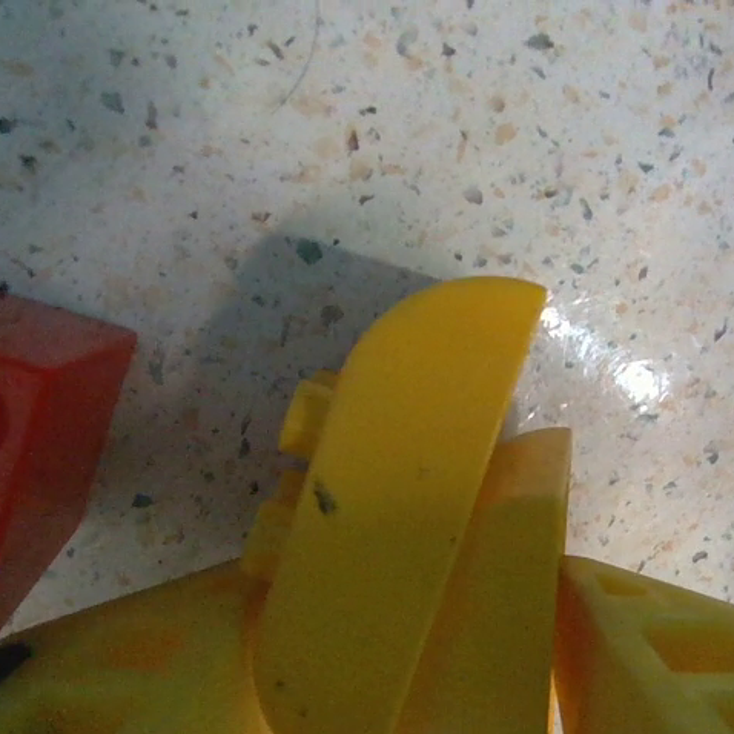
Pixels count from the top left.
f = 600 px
Q: Suppose the curved yellow lego at (426,384) slid a tiny bit left within the picture. Would its on-screen distance from the red lego at (19,376) grow?
A: No
Q: If tape were laid horizontally from the left edge of the picture, which would it reach only using more tape, the red lego at (19,376) or the curved yellow lego at (426,384)?
A: The curved yellow lego
